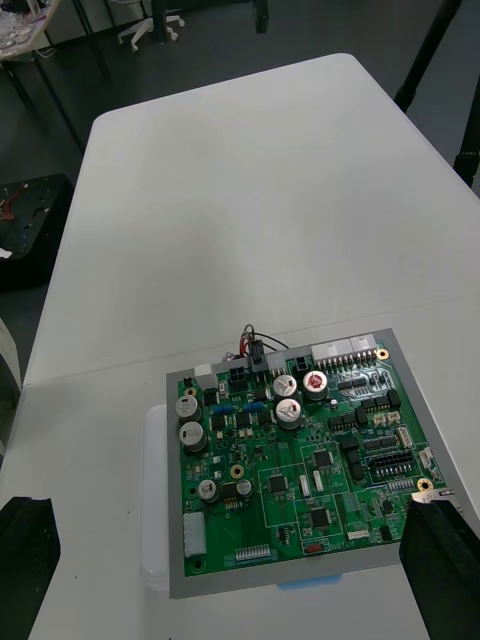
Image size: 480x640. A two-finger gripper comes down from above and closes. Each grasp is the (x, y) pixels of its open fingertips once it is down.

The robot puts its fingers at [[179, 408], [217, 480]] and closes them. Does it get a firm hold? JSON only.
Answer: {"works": false, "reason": "blocked"}

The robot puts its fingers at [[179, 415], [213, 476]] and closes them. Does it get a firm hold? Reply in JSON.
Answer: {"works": false, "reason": "blocked"}

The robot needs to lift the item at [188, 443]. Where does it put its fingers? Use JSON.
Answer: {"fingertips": [[156, 438], [236, 441]]}

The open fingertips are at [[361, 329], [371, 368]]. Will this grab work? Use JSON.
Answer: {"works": true}

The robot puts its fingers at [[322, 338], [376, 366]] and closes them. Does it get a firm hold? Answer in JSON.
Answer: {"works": false, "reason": "slips"}

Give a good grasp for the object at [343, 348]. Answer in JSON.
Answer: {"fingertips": [[334, 335], [346, 374]]}

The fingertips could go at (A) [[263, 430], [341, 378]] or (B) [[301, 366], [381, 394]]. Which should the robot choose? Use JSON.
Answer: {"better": "A", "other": "slips"}

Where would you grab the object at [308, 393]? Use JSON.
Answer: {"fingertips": [[261, 406], [344, 400]]}

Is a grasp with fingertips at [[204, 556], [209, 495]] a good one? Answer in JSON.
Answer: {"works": false, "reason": "finger_hits_object"}

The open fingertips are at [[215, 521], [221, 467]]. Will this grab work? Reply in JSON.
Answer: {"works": true}

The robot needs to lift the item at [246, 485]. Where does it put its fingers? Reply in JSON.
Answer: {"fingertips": [[220, 522], [223, 466]]}

